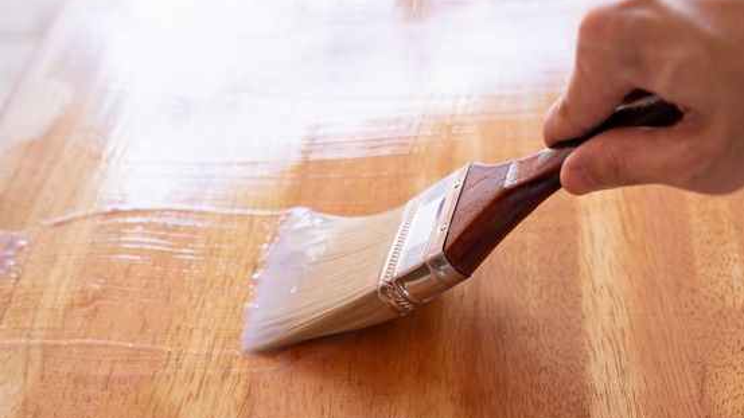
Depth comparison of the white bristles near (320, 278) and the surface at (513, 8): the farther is the surface at (513, 8).
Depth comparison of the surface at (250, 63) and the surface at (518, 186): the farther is the surface at (250, 63).
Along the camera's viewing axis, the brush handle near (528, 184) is 517 millimetres out.
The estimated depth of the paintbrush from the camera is 529 millimetres.
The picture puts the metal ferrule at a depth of 521 millimetres.
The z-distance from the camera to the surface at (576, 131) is 508 millimetres.
